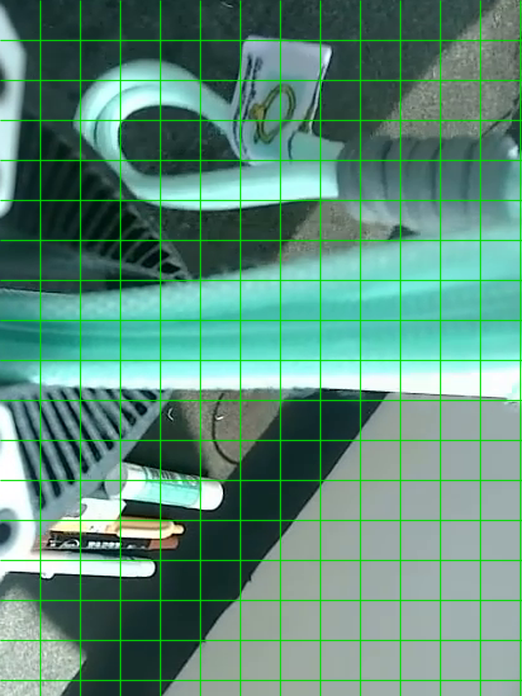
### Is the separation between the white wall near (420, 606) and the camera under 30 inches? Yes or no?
yes

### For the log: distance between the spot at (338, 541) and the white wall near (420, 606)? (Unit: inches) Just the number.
3.0

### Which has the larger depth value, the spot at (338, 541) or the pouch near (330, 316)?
spot at (338, 541)

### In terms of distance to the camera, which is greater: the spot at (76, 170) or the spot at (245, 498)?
spot at (245, 498)

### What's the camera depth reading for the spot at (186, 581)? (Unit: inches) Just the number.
18.5

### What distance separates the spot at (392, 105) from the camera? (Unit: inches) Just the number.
15.3

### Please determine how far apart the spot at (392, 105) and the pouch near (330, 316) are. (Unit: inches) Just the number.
13.6

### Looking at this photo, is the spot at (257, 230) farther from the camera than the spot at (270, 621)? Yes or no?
no

